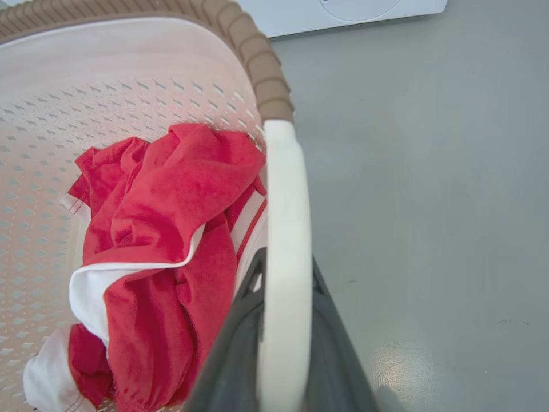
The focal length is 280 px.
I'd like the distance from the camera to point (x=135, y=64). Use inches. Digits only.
6.2
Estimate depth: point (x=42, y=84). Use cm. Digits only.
17.6
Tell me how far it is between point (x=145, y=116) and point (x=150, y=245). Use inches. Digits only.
3.8
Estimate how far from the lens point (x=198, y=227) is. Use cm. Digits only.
13.8
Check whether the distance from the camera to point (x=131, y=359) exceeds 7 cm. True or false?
True.
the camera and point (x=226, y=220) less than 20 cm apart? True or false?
True.
